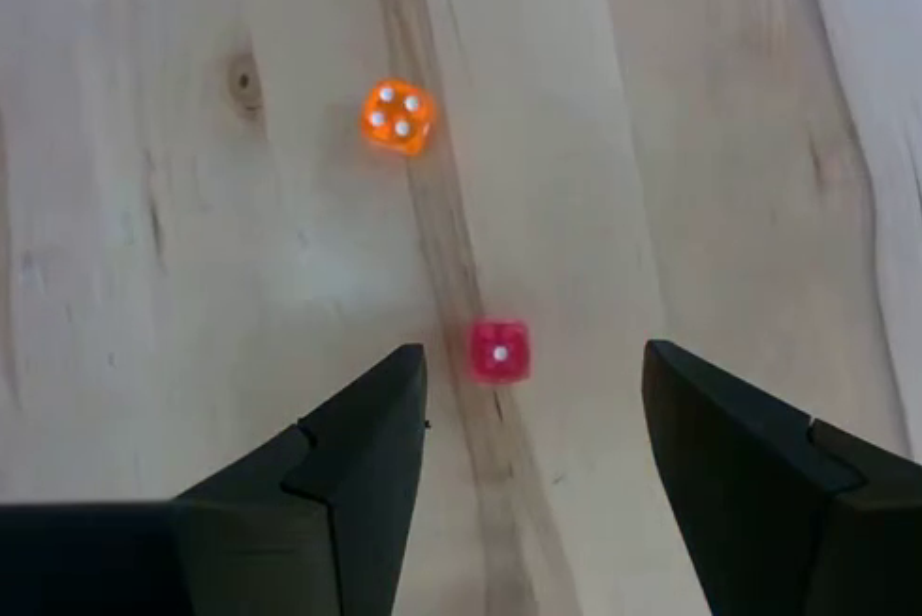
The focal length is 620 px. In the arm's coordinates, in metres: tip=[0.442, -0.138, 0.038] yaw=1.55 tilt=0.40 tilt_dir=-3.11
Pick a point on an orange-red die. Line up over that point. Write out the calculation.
Orange-red die: at (399, 106)
Spot straight below the gripper: (537, 356)
Gap right in the picture ≈ -0.031 m
Gap up in the picture ≈ 0.057 m
Picture right, in the arm's axes = (cos(yaw), sin(yaw)) = (cos(1.55), sin(1.55)) = (0.021, 1.000)
Picture up, in the arm's axes = (-sin(yaw), cos(yaw)) = (-1.000, 0.021)
Move = gap right × picture right + gap up × picture up = -0.031 × (0.021, 1.000) + 0.057 × (-1.000, 0.021) = (-0.058, -0.030) m
Target = tip + move = (0.442, -0.138) + (-0.058, -0.030) = (0.384, -0.168) m
Distance to move = √((-0.058)² + (-0.030)²) = 0.065 m
Lined up before the move (within 0.02 m)? 0.065 ≥ 0.02, so no
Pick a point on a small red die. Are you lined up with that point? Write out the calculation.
Small red die: at (499, 345)
Spot straight below the gripper: (537, 356)
Gap right in the picture ≈ -0.009 m
Gap up in the picture ≈ 0.003 m
Picture right, in the arm's axes = (cos(yaw), sin(yaw)) = (cos(1.55), sin(1.55)) = (0.021, 1.000)
Picture up, in the arm's axes = (-sin(yaw), cos(yaw)) = (-1.000, 0.021)
Move = gap right × picture right + gap up × picture up = -0.009 × (0.021, 1.000) + 0.003 × (-1.000, 0.021) = (-0.003, -0.009) m
Target = tip + move = (0.442, -0.138) + (-0.003, -0.009) = (0.439, -0.147) m
Distance to move = √((-0.003)² + (-0.009)²) = 0.009 m
Lined up (within 0.02 m)? 0.009 < 0.02, so yes
